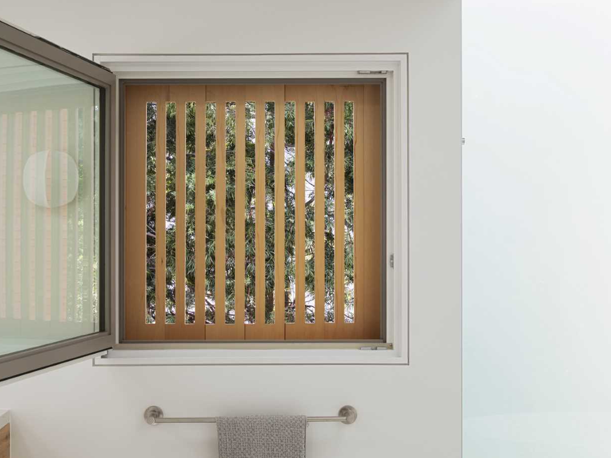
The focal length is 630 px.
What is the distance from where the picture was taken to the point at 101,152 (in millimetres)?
1891

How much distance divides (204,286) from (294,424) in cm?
56

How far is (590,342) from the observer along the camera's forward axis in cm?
240

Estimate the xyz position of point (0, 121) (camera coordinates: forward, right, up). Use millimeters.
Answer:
(1495, -757, 267)

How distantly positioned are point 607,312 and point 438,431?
868mm

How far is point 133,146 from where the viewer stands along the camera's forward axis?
2.14 metres

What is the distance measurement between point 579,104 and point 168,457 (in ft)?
6.33

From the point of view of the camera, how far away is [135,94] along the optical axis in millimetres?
2146

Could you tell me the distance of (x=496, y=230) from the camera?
2.38m

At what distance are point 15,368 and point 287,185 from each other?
108 centimetres

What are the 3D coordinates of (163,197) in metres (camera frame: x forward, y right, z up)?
(2.15, -0.50, 0.11)

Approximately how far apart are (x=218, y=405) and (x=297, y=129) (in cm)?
97

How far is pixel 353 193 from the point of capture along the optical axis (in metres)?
2.20

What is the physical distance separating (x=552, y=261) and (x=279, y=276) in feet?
3.32

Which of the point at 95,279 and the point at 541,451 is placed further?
the point at 541,451

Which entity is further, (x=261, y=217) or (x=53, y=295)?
(x=261, y=217)

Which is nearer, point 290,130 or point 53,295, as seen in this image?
point 53,295

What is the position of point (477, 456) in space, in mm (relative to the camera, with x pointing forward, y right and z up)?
(2329, 618, -826)

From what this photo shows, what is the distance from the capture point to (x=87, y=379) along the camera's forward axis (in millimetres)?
1919

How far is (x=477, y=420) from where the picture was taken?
234 centimetres

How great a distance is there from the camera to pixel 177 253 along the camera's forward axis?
2.15 meters
